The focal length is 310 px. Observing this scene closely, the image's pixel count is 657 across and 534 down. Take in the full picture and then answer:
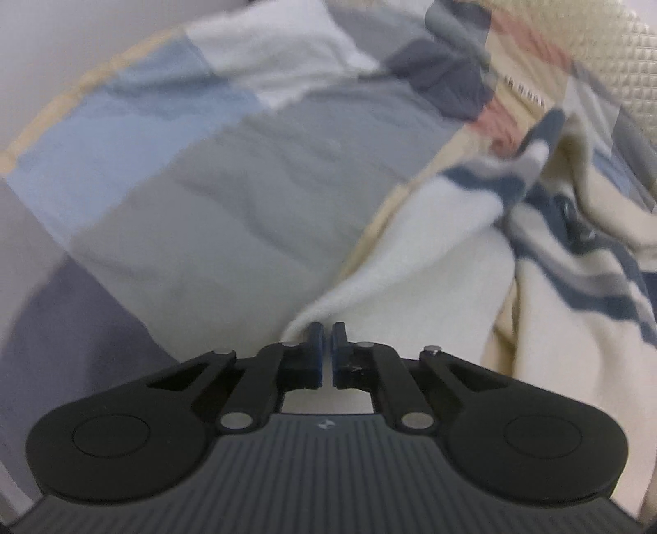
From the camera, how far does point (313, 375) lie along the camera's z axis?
95mm

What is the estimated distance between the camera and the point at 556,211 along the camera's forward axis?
29.4 cm

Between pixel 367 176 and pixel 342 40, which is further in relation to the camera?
pixel 342 40

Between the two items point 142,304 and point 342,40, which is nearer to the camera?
point 142,304

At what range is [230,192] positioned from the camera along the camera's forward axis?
0.719 ft

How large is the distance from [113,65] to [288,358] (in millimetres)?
356

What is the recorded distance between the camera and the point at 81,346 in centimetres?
13.9

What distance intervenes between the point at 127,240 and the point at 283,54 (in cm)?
25.8

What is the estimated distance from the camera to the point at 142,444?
0.04 metres

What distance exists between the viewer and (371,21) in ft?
1.15

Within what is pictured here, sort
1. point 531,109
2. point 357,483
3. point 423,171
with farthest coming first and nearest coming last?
1. point 531,109
2. point 423,171
3. point 357,483

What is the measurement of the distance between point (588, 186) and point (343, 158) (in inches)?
13.57

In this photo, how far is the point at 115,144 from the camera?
218 millimetres

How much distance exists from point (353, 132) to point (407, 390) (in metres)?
0.28

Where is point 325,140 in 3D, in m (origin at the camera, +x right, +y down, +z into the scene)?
(-0.005, -0.109, 0.277)

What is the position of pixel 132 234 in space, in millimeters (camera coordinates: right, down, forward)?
(-140, -15, 185)

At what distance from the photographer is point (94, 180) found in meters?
0.20
